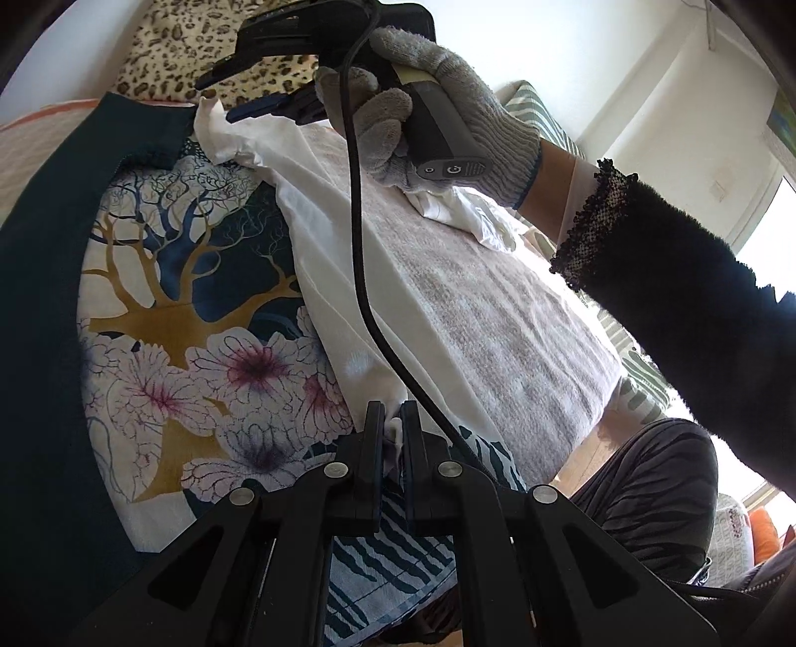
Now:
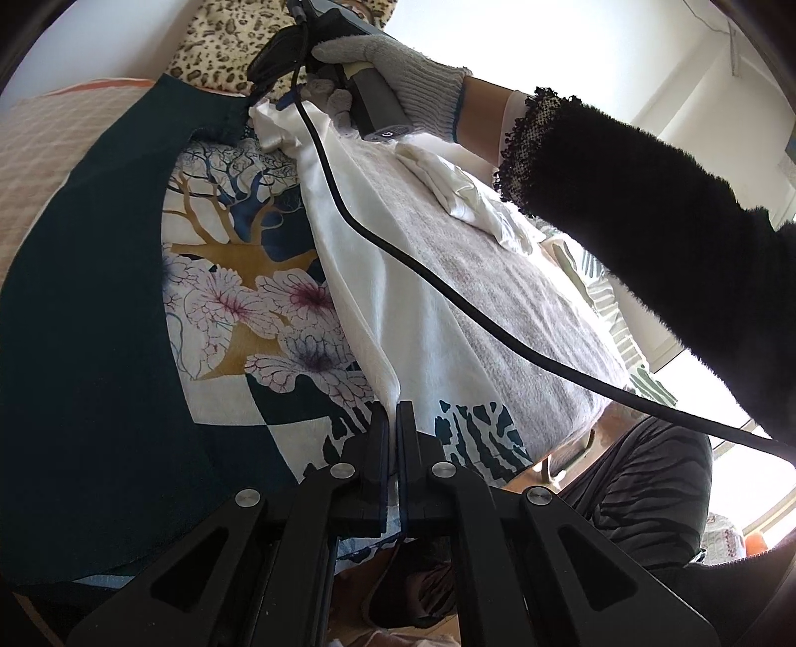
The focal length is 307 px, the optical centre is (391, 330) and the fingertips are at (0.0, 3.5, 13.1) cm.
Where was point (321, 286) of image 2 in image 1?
[267, 346]
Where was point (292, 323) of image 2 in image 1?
[231, 411]
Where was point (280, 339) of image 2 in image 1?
[219, 435]
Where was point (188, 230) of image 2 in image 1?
[108, 295]
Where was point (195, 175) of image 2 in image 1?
[122, 216]
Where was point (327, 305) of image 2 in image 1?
[275, 372]
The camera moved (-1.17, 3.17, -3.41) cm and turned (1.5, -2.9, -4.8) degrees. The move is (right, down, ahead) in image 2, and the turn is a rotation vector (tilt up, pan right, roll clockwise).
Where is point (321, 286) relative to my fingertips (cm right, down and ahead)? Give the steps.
Same point in image 1: (267, 346)
Lens distortion: small
Without the rotation = (267, 346) rotated by (-1.5, 2.9, 4.8) degrees = (283, 344)
Disparity in y = 344 - 286 = 58 px
Pixels from centre = 344 - 330 = 14 px
Depth = (focal length * move down - pixels from centre * move ahead) / disparity = (307 * 3.17 - 14 * (-3.41)) / 58 = (973.19 - (-47.74)) / 58 = 1020.93 / 58 = 17.6 cm
Right of the camera = (x - centre x) * depth / focal length = (321 - 391) * 17.6 / 307 = -4.0 cm
Down from the camera = (y - centre y) * depth / focal length = (286 - 330) * 17.6 / 307 = -2.5 cm
From the fingertips = (right, down, depth) - fingertips = (-4.0, -2.5, 17.6) - (0.0, 3.5, 13.1) = (-4.0, -6.0, 4.5) cm
If I closed now, would that point be between the fingertips? no
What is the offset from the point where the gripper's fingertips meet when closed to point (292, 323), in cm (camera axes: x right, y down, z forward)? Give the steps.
Same point in image 1: (231, 411)
Lens distortion: too large to triangulate
Depth ≈ 13.9 cm
Right of the camera ≈ -4.7 cm
Down from the camera ≈ -0.3 cm
From the fingertips = (right, down, depth) - fingertips = (-4.7, -0.3, 13.9) - (0.0, 3.5, 13.1) = (-4.7, -3.8, 0.8) cm
If I closed now, would that point be between the fingertips? no
